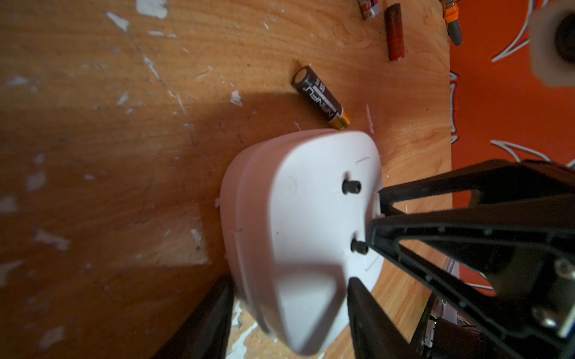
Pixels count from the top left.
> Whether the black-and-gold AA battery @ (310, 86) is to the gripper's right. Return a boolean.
true
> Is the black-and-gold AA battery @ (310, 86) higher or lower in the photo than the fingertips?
higher
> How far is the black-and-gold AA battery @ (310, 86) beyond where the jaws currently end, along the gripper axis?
64 millimeters
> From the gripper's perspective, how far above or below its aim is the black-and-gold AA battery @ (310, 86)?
up: 77 millimeters
